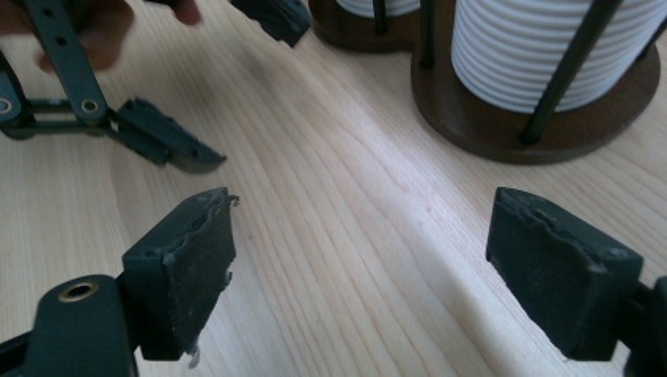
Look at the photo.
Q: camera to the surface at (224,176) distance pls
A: 193 millimetres or so.
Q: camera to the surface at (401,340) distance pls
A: 137 millimetres or so.
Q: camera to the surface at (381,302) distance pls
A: 145 millimetres or so.
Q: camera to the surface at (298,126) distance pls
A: 195 millimetres or so.
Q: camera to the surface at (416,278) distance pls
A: 146 millimetres or so.
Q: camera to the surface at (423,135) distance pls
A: 174 millimetres or so.
